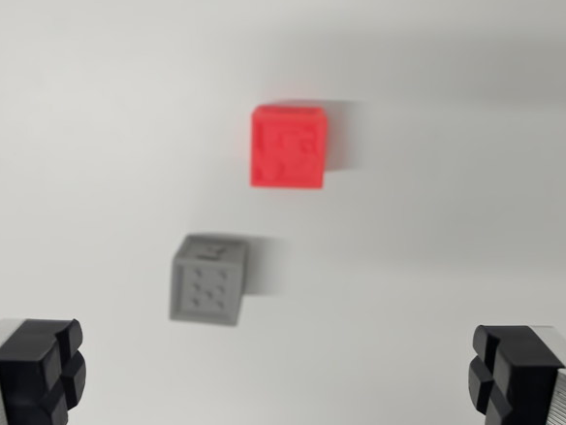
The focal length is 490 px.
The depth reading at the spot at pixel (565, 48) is 15 inches.
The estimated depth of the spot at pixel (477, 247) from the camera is 17 inches.
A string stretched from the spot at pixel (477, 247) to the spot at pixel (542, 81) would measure 6 inches.
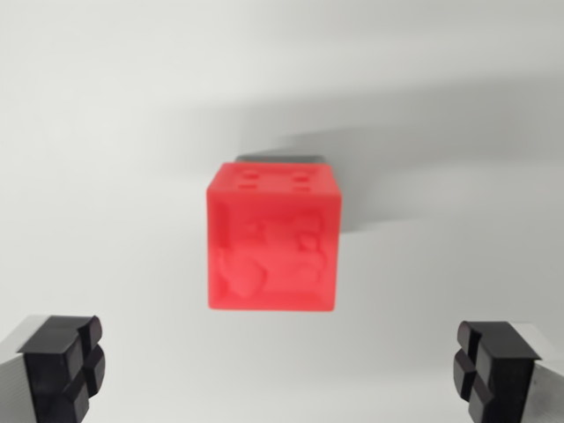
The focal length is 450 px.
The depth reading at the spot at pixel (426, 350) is 12 inches.
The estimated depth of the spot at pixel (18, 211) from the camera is 11 inches.
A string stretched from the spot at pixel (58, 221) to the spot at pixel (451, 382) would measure 11 inches.
